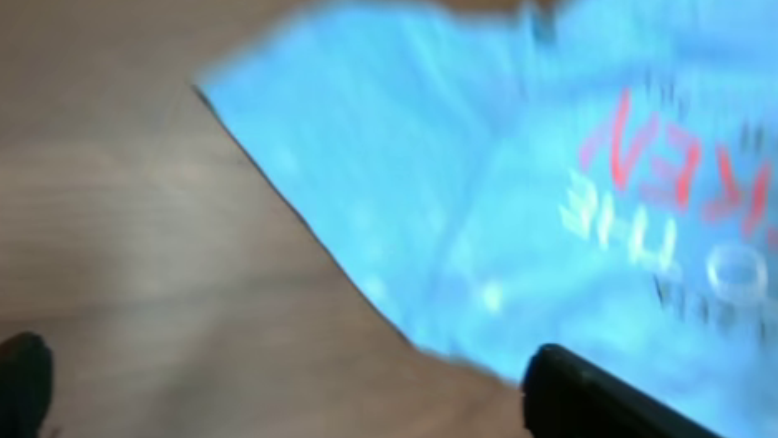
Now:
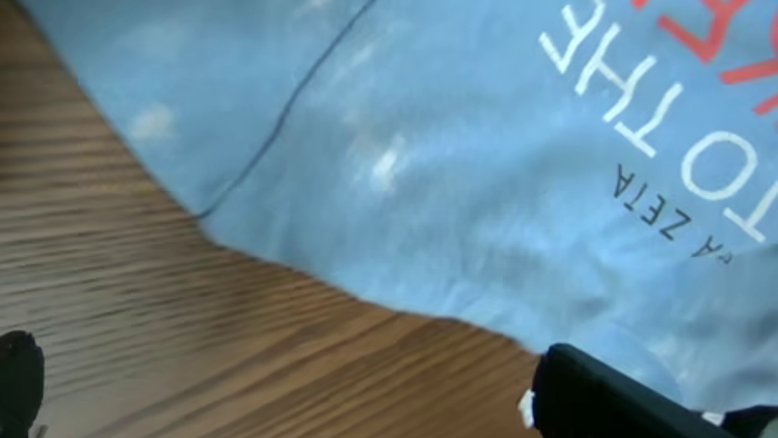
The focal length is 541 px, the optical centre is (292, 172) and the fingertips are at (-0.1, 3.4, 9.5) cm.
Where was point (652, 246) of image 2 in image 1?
[716, 335]
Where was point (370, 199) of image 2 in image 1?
[491, 317]
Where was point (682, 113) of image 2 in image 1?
[687, 237]
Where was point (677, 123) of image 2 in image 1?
[687, 244]
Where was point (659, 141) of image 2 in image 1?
[679, 258]
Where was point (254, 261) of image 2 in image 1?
[437, 361]
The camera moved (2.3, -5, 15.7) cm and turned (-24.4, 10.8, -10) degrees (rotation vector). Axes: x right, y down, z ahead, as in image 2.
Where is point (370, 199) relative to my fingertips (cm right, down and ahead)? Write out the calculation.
In image 1: (491, 317)
Lens distortion: small
Without the rotation = (491, 317) rotated by (24.4, -10.8, 10) degrees = (370, 103)
Parallax in y = 103 - 199 = -96 px
Pixels from centre = 103 - 172 = -69 px
Depth = (focal length * move down - pixels from centre * move ahead) / parallax = (541 * (-5) - (-69) * 15.7) / (-96) = (-2705 - (-1083.3)) / (-96) = -1621.7 / (-96) = 16.9 cm
Right of the camera = (x - centre x) * depth / focal length = (370 - 292) * 16.9 / 541 = 2.4 cm
Down from the camera = (y - centre y) * depth / focal length = (199 - 172) * 16.9 / 541 = 0.8 cm
From the fingertips = (right, down, depth) - fingertips = (2.4, 0.8, 16.9) - (-0.1, 3.4, 9.5) = (2.5, -2.6, 7.4) cm
If I closed now, would that point be between the fingertips? no
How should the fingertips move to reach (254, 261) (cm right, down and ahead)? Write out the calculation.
In image 1: (437, 361)
Lens distortion: small
Without the rotation = (437, 361) rotated by (24.4, -10.8, 10) degrees = (313, 134)
Parallax in y = 134 - 261 = -127 px
Pixels from centre = 134 - 172 = -38 px
Depth = (focal length * move down - pixels from centre * move ahead) / parallax = (541 * (-5) - (-38) * 15.7) / (-127) = (-2705 - (-596.6)) / (-127) = -2108.4 / (-127) = 16.6 cm
Right of the camera = (x - centre x) * depth / focal length = (254 - 292) * 16.6 / 541 = -1.2 cm
Down from the camera = (y - centre y) * depth / focal length = (261 - 172) * 16.6 / 541 = 2.7 cm
From the fingertips = (right, down, depth) - fingertips = (-1.2, 2.7, 16.6) - (-0.1, 3.4, 9.5) = (-1.1, -0.7, 7.1) cm
If I closed now, would that point be between the fingertips? no
